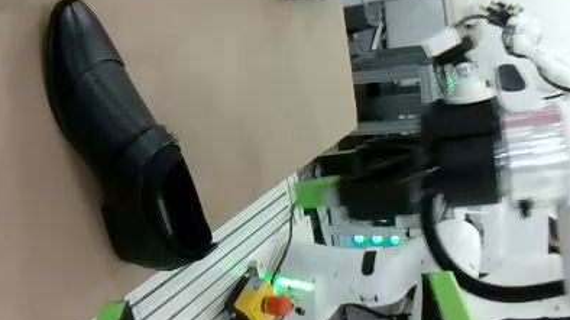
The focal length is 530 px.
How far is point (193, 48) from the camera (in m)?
0.640
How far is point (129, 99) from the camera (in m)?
0.461
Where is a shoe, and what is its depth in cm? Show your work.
Location: (152, 213)
Endpoints: (80, 153), (154, 119)
Apparent span = sqrt((154 - 80)^2 + (153 - 119)^2) = 81 px
True span ≈ 7.5 cm
Distance from the camera = focal length * true span / apparent span = 530 * 7.5 / 81 = 49.1 cm
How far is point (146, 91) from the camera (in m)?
0.566
